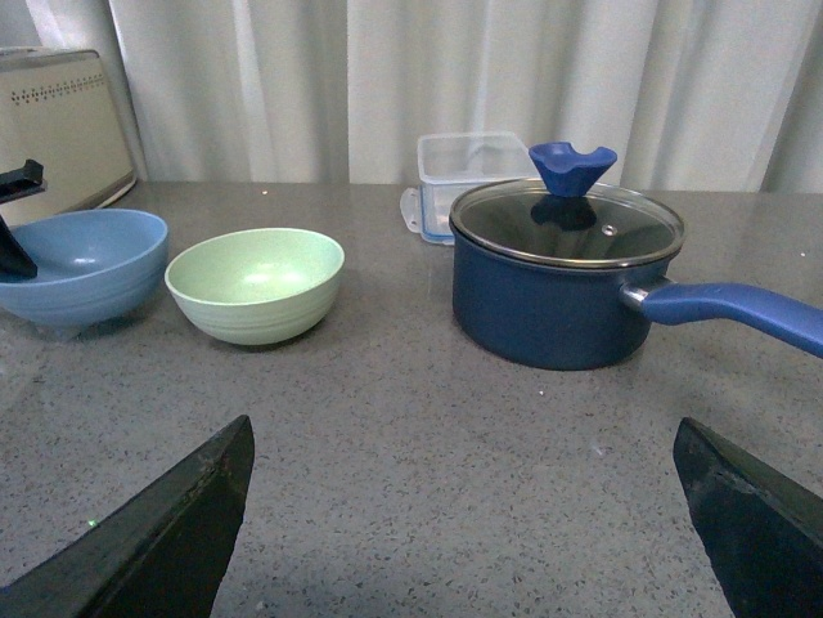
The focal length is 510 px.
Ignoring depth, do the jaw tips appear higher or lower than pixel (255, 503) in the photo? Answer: Higher
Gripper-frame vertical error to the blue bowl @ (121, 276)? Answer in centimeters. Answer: 8.5 centimeters down
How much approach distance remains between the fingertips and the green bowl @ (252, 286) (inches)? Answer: 12.6 inches
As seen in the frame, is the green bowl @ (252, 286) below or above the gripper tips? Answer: Above
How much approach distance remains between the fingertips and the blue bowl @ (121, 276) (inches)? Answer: 9.7 inches
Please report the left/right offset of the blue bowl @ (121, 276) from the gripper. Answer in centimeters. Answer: 21.3 centimeters left
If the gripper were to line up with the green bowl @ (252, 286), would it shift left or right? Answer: Left
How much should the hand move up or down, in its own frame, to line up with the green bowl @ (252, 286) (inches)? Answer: 5.2 inches down
